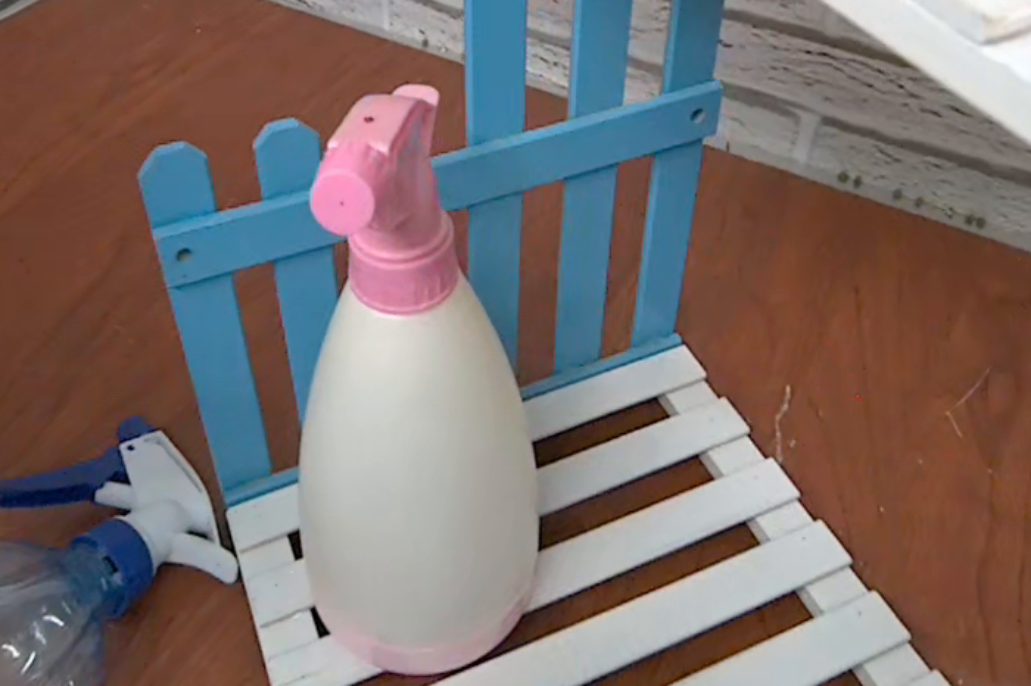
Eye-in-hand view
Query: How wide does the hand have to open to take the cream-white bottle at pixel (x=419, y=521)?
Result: 0.063 m
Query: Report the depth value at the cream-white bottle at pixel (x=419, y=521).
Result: 0.317 m
